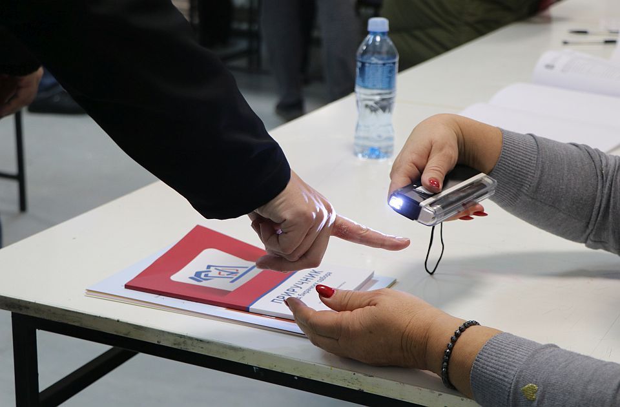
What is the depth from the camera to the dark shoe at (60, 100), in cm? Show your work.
Edges: (28, 109), (84, 111)
Actual span parallel to the image plane ≈ 18.6 cm
Span in pixels = √((84 − 28)² + (111 − 109)²) = 56 px
Focal length ≈ 1490 px
Distance = focal length × actual span ÷ span in pixels = 1490 × 18.6 ÷ 56 = 494.9 cm
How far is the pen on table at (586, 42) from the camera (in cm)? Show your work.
Edges: (561, 42), (617, 41)
Actual span parallel to the image plane ≈ 11.3 cm
Span in pixels = √((617 − 561)² + (42 − 41)²) = 56 px
Distance = focal length × actual span ÷ span in pixels = 1490 × 11.3 ÷ 56 = 300.7 cm
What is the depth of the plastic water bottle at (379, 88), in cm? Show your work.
Edges: (379, 16), (371, 159)
Actual span parallel to the image plane ≈ 19.8 cm
Span in pixels = √((379 − 371)² + (159 − 16)²) = 143 px
Distance = focal length × actual span ÷ span in pixels = 1490 × 19.8 ÷ 143 = 206.3 cm
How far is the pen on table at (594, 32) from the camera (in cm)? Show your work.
Edges: (568, 32), (619, 32)
Actual span parallel to the image plane ≈ 11.0 cm
Span in pixels = 619 − 568 = 51 px
Distance = focal length × actual span ÷ span in pixels = 1490 × 11.0 ÷ 51 = 321.4 cm
